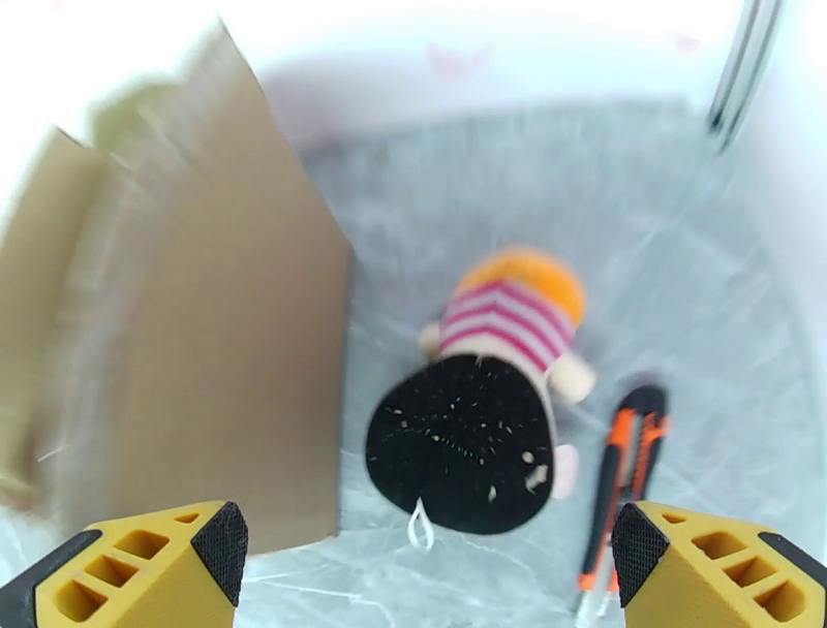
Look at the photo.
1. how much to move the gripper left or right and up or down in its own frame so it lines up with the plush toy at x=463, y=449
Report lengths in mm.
Right 14 mm, down 55 mm
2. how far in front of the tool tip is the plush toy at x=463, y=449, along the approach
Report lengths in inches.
3 in
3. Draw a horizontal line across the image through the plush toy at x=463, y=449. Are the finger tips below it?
Yes
